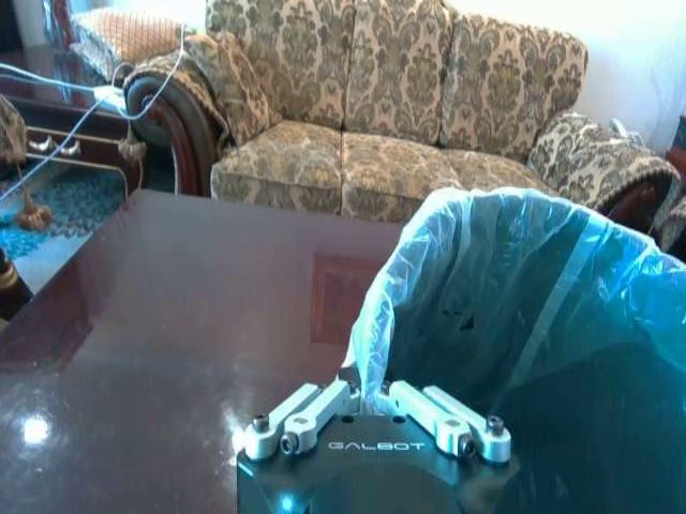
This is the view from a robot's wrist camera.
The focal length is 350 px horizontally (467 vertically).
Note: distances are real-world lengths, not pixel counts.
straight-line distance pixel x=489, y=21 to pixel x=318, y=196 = 122 centimeters
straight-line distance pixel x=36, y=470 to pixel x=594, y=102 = 284 centimeters
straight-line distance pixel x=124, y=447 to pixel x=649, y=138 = 305 centimeters
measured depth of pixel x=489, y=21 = 184 centimeters
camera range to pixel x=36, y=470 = 46 centimeters
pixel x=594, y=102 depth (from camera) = 223 centimeters
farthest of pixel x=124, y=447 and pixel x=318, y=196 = pixel x=318, y=196
